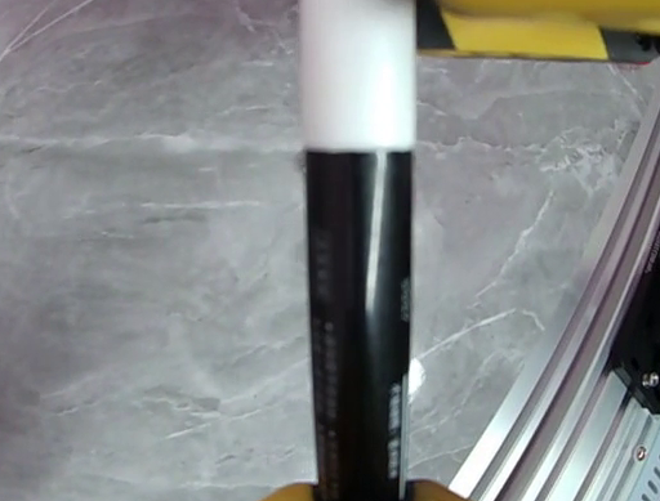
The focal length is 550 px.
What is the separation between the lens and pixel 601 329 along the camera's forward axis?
0.997 feet

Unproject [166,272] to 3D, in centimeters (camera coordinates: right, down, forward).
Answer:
(-6.8, 0.9, 21.8)

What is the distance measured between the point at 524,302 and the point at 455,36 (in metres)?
0.215

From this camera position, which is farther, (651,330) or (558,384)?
(651,330)

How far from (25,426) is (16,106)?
0.137 meters

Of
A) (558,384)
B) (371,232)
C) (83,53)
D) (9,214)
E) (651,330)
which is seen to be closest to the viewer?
(371,232)

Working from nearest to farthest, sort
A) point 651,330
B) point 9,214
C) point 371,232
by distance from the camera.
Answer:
point 371,232
point 9,214
point 651,330

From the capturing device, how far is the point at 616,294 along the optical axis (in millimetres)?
316

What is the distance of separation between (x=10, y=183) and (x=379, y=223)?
19.5 cm

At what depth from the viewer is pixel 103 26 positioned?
22.6 centimetres

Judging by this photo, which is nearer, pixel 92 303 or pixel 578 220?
pixel 92 303

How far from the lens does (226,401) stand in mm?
215

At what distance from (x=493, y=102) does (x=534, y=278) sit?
0.109 meters

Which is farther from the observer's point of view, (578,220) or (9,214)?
(578,220)

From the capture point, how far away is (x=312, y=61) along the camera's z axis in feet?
0.209

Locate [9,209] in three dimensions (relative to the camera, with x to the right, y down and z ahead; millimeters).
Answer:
(-135, -16, 196)

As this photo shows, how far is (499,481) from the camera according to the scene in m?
0.255

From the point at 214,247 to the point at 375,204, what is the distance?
17.1 cm

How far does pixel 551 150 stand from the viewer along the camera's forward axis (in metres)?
0.320

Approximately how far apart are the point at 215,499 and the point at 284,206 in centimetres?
13.2

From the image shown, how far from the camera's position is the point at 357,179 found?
6.5 centimetres

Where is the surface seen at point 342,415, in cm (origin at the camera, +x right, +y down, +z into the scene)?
(0.1, 2.3, 7.3)

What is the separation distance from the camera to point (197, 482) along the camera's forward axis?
20.3cm
